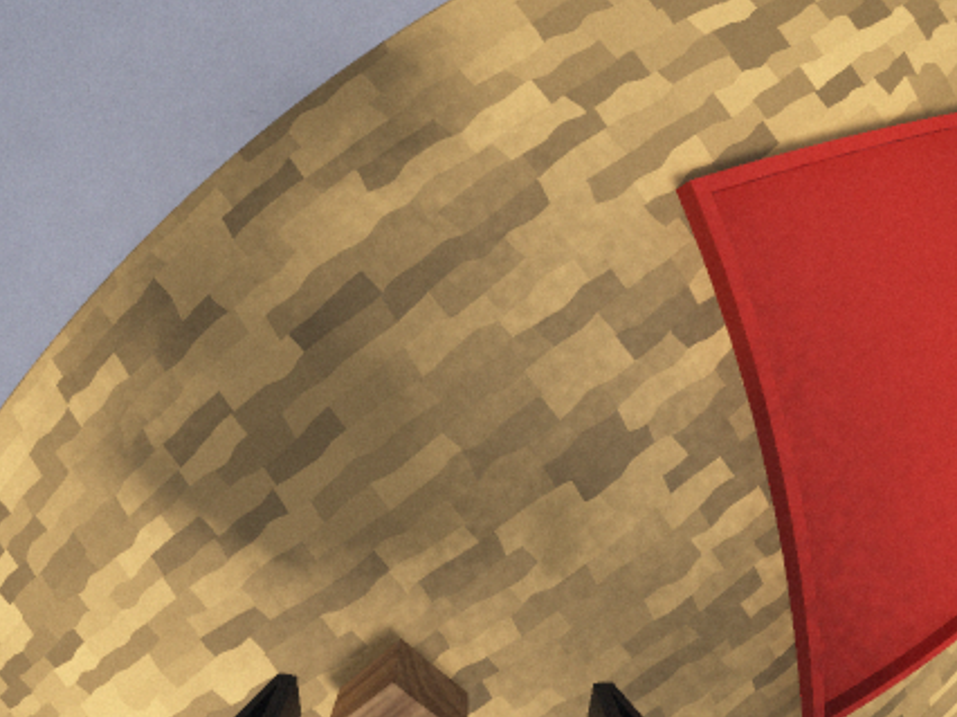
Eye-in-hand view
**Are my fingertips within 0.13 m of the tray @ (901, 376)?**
No

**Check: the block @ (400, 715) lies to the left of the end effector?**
Yes

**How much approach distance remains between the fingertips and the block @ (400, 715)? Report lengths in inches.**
Approx. 1.1 in

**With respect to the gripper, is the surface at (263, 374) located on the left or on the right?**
Left

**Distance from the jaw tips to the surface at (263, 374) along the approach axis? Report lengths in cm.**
Approx. 5.5 cm

